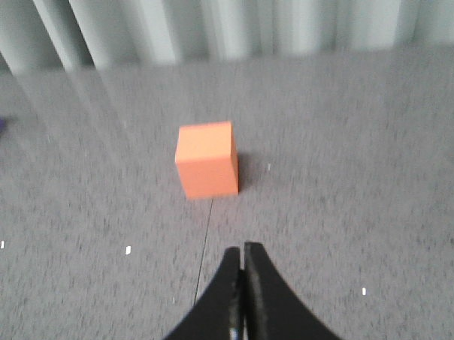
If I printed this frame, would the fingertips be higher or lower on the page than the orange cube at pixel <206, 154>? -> lower
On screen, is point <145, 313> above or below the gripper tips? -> below
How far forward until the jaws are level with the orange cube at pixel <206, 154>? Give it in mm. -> 275
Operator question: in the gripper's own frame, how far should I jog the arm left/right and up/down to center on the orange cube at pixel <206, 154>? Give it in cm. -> left 3.9 / down 5.0
